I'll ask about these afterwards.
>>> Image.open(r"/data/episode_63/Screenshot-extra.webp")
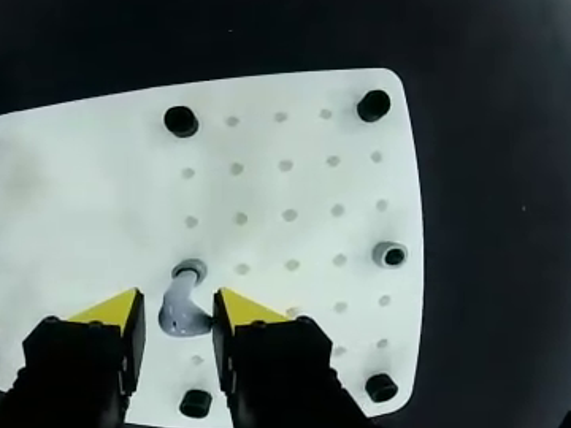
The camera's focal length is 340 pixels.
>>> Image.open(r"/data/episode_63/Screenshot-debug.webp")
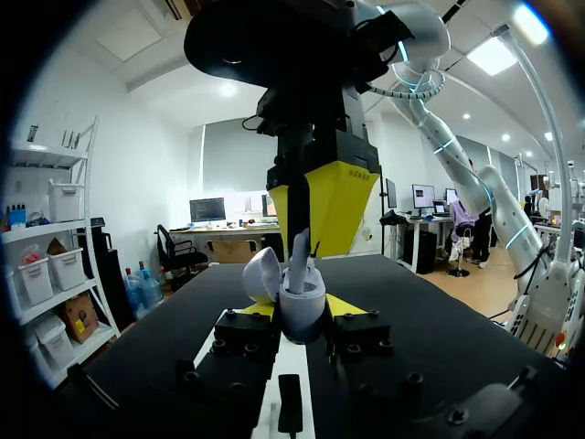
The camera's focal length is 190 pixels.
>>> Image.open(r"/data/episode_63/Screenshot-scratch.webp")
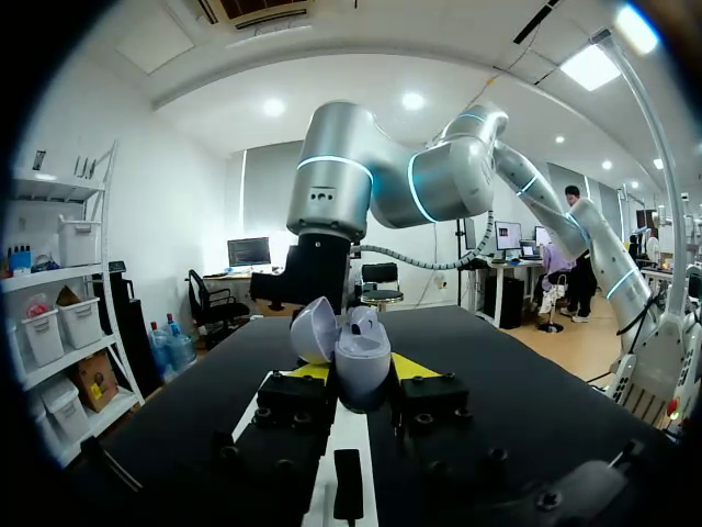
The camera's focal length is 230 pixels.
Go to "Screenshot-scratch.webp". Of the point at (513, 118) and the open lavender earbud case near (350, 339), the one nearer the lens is the open lavender earbud case near (350, 339).
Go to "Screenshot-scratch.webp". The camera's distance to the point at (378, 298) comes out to 178.5 centimeters.
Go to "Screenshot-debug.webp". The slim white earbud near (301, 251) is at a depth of 8.5 centimeters.
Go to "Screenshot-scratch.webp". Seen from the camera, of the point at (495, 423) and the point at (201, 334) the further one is the point at (201, 334).
